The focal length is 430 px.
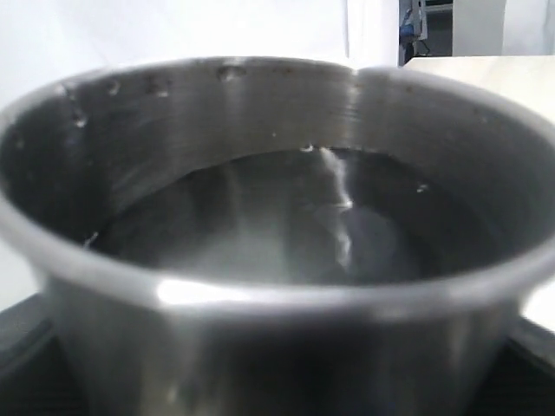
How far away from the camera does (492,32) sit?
2.161 metres

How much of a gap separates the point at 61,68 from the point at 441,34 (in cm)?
270.9

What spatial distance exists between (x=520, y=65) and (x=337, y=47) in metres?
0.326

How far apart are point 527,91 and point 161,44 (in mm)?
535

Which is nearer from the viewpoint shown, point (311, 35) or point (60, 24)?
point (60, 24)

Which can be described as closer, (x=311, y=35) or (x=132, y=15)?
(x=132, y=15)

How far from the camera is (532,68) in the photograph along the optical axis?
2.342ft

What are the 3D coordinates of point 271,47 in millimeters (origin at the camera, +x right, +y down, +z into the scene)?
(-5, -183, 553)

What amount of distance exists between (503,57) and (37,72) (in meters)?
0.765

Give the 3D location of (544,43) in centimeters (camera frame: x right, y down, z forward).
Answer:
(54.1, -29.2, 86.9)

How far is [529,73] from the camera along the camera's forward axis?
70.3cm

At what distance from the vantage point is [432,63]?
0.853 m

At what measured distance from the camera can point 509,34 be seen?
866mm

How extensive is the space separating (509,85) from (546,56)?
13.8 cm

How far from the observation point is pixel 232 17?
49.3 cm

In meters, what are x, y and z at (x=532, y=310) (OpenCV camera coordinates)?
(0.190, 0.090, 0.320)

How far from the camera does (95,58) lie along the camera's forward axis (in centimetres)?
37.4

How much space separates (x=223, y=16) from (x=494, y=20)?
6.908 feet

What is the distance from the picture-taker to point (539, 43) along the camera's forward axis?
867 mm

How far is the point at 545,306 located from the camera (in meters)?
0.321
